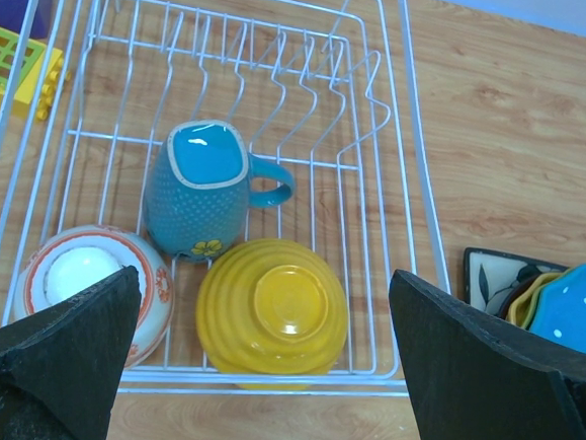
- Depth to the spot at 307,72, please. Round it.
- Depth: 50 centimetres.
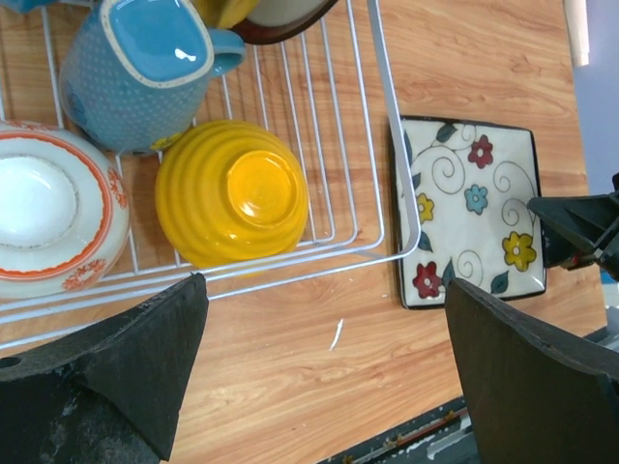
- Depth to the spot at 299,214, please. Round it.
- Depth: 33 centimetres.
